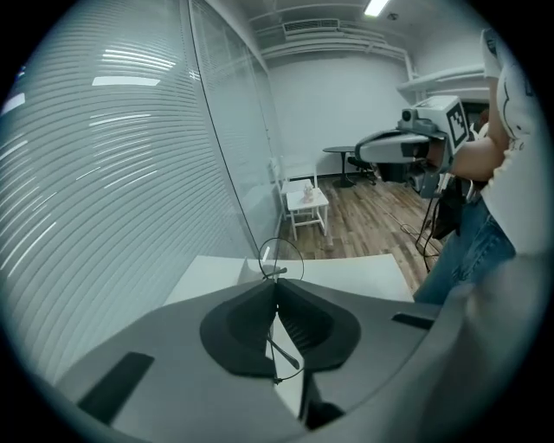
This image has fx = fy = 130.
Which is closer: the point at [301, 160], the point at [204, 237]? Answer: Weighing the point at [301, 160] against the point at [204, 237] for camera distance, the nearer is the point at [204, 237].
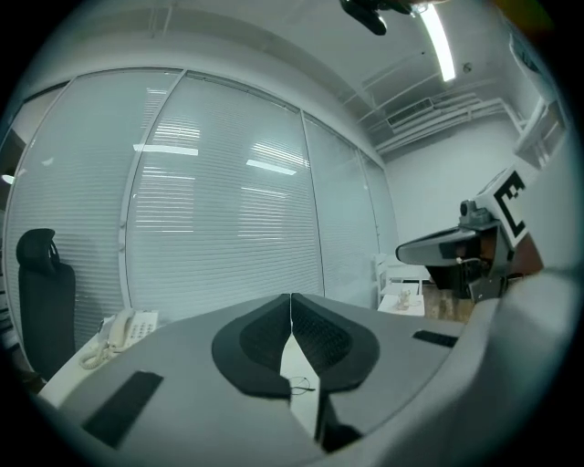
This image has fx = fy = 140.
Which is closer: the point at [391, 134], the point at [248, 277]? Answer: Weighing the point at [391, 134] against the point at [248, 277] for camera distance, the nearer is the point at [248, 277].
